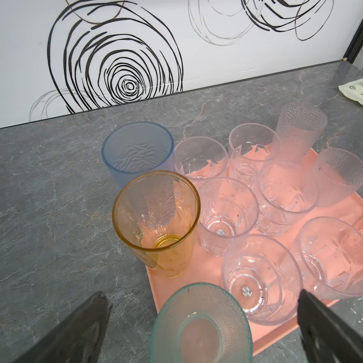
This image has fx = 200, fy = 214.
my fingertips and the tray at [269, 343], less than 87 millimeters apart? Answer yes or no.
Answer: no
